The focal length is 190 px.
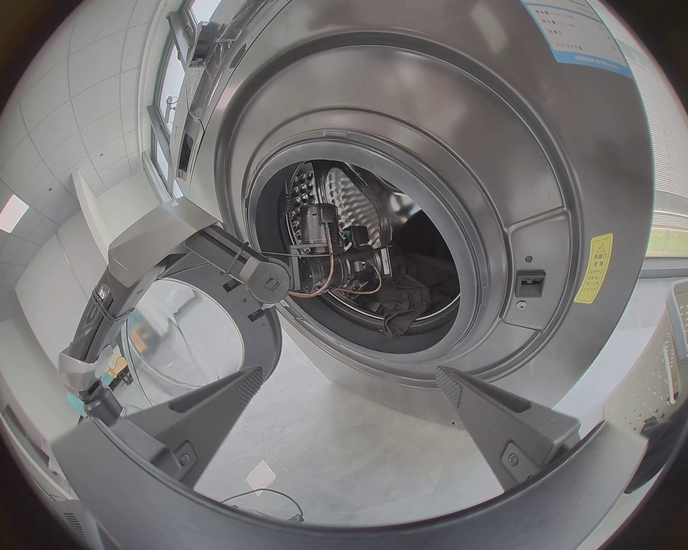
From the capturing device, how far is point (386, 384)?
1.119 feet

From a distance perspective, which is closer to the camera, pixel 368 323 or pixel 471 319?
pixel 471 319

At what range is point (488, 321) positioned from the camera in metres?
0.139

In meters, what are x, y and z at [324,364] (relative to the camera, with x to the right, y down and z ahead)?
(-0.054, 0.251, 0.491)

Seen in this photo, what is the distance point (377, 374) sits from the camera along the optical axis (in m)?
0.332

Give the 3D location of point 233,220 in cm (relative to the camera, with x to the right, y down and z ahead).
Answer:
(-18.2, -9.1, 27.5)

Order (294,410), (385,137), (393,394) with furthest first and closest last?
(294,410)
(393,394)
(385,137)

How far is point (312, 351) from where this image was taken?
18.09 inches

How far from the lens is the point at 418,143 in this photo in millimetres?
95

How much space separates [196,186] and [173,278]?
17.7 centimetres

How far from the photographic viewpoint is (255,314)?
13.35 inches

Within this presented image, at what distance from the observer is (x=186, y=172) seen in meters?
0.261

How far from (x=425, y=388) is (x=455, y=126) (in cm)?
33.8

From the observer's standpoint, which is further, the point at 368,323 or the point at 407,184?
the point at 368,323

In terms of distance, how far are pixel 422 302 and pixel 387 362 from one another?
0.122 m

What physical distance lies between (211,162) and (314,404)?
712 millimetres

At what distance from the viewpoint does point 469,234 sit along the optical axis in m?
0.111

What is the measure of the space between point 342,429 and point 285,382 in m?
0.341

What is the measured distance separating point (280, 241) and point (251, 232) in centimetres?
5.9

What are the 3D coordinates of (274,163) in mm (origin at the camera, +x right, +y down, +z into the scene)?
(-68, -109, 159)

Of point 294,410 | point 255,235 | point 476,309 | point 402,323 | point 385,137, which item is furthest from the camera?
point 294,410

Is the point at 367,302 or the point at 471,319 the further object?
the point at 367,302

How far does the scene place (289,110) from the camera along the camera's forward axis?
116mm
